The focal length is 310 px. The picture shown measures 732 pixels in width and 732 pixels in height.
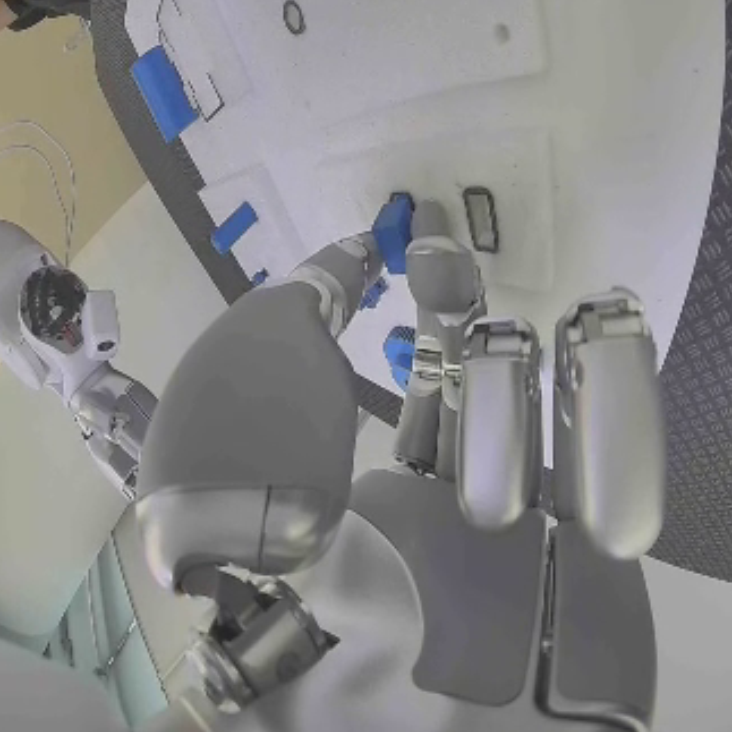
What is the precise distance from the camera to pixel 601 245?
0.081 metres

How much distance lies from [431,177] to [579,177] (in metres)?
0.054

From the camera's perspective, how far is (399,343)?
0.688ft

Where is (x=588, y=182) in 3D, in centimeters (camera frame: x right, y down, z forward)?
(6.8, -4.2, 7.0)

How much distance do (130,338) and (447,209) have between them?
1609 millimetres

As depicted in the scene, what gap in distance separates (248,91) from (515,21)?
148mm

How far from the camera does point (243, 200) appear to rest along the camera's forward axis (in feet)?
0.716

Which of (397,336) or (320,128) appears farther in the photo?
(397,336)

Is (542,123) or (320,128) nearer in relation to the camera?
(542,123)

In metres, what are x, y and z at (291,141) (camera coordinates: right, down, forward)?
(-0.043, -0.097, 0.146)

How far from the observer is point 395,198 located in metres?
0.119

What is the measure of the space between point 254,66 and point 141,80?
12.3 centimetres

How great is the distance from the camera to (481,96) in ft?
0.238

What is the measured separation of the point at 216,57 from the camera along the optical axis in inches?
4.67

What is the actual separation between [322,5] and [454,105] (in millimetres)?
57

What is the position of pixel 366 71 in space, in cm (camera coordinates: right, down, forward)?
(-0.1, -8.3, 8.7)

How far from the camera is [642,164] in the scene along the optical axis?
5.6 centimetres

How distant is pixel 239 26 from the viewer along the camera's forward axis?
107mm

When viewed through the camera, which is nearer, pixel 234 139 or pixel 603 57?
pixel 603 57

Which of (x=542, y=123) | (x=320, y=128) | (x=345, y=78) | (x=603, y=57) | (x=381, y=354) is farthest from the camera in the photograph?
(x=381, y=354)

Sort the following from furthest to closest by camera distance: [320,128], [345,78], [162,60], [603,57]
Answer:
[162,60] → [320,128] → [345,78] → [603,57]

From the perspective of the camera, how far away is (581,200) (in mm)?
76

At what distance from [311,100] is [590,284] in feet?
0.433
